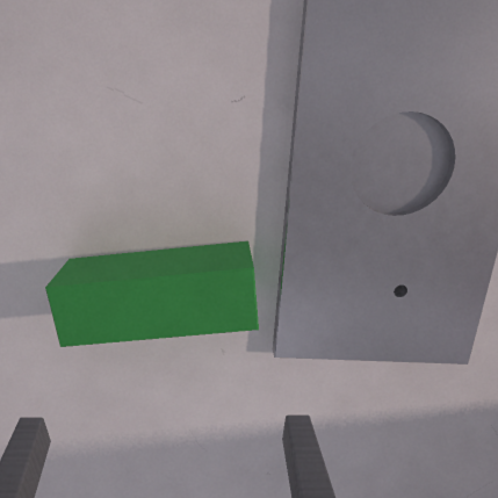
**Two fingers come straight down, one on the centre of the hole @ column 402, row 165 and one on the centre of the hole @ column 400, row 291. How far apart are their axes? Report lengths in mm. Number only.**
57

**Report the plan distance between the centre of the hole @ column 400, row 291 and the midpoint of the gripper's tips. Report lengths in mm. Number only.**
97

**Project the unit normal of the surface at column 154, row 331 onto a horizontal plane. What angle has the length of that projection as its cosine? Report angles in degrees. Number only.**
89

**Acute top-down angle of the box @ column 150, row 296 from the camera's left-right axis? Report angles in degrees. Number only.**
5

